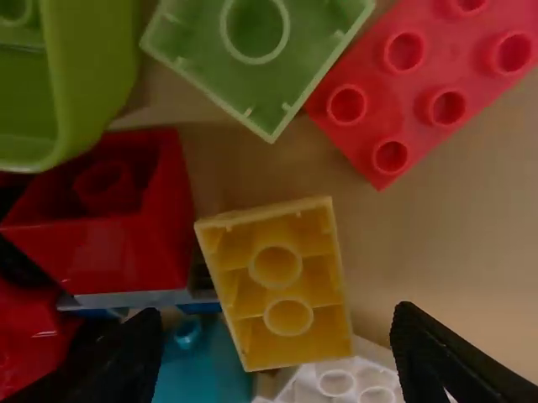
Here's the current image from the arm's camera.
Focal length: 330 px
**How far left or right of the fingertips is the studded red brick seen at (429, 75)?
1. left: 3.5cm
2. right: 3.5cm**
2.

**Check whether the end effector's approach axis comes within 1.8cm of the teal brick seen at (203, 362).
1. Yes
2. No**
2.

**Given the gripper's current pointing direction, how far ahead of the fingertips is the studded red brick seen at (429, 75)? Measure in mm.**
11mm

